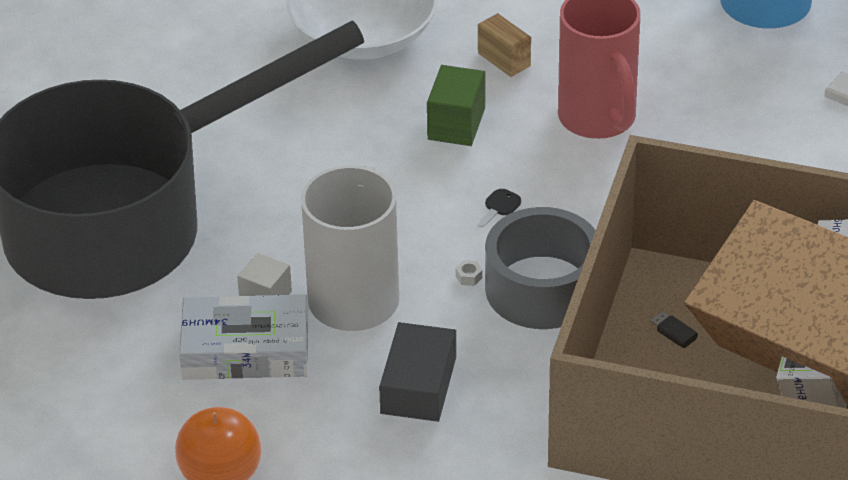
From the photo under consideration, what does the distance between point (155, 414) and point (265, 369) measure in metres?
0.094

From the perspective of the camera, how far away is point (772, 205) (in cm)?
217.1

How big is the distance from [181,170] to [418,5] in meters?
0.369

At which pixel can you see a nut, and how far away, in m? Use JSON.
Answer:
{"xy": [470, 268], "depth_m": 2.230}

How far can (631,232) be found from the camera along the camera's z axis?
87.80 inches

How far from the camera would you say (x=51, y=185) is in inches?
91.13

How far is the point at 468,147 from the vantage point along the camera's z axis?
7.701 feet

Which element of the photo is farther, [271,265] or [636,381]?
[271,265]

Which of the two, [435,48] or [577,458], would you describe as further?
[435,48]

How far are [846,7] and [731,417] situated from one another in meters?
0.627

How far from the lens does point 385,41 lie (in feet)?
8.033

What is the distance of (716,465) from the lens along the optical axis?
2020 millimetres

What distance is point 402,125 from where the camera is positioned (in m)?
2.370

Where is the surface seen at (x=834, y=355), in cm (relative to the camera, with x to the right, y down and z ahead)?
(30.1, 8.5, 197.9)

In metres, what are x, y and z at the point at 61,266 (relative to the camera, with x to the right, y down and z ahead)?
(-0.295, 0.022, 2.196)

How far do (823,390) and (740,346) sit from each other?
0.309 feet

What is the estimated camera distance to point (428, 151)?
7.691 ft

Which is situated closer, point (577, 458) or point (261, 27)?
point (577, 458)
